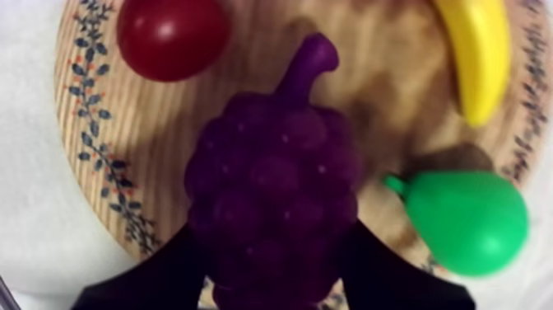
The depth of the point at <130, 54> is 10.9 centimetres.
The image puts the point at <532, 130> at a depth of 14.9 centimetres.
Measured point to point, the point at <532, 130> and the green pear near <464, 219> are 8.4 centimetres apart.
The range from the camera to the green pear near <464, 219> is 12.5 centimetres.
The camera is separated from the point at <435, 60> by 13.4 centimetres.
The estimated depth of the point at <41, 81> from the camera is 14.0 centimetres.
